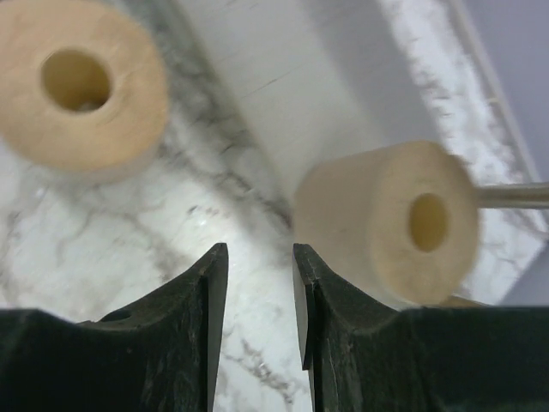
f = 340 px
camera proximity the spot at (x=412, y=209) vs the spot at (x=483, y=106): The spot at (x=412, y=209)
point-to-point distance the shelf located at (x=283, y=86)–the spot at (x=483, y=106): 37.0 cm
camera-to-spot at (x=253, y=42) distance: 29.7 cm
